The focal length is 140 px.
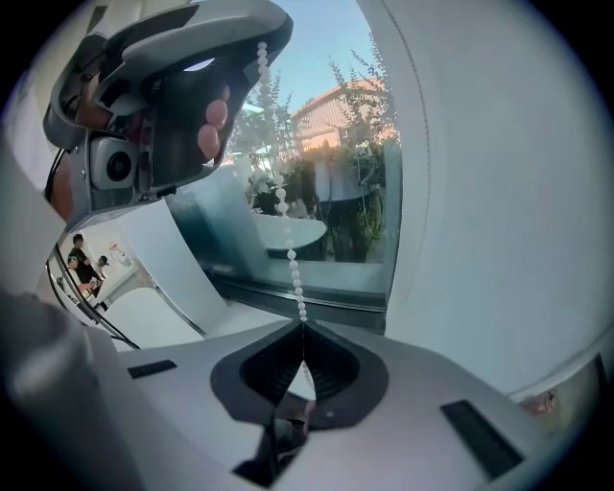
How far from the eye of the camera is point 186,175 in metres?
0.078

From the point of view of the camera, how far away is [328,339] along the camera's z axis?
2.96 inches

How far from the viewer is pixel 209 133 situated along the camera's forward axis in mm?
62

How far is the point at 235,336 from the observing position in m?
0.072

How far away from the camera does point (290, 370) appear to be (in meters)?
0.080

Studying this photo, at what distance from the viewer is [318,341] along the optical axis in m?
0.082

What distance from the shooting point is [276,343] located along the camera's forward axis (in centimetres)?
7.2
